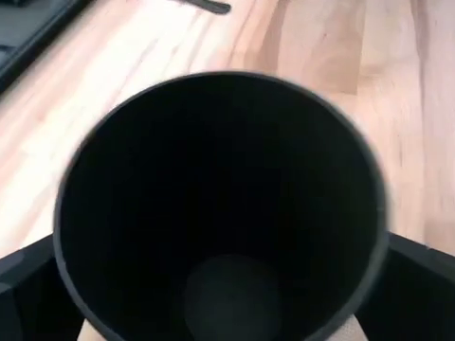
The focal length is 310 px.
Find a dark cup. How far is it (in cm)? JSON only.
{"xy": [221, 226], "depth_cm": 15.5}
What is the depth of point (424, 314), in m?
0.07
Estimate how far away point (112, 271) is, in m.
0.10
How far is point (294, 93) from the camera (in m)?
0.09
